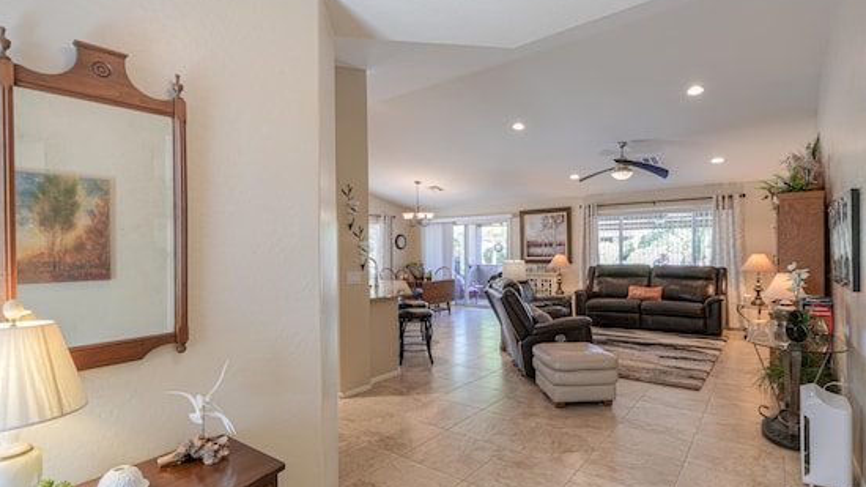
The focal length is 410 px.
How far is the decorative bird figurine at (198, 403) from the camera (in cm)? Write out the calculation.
Edge pixels: (227, 361), (227, 435)
Actual size ≈ 24.4 cm
Apparent size = 435 - 361 = 74 px
Depth = focal length · actual size / apparent size = 410 · 24.4 / 74 = 135.2 cm
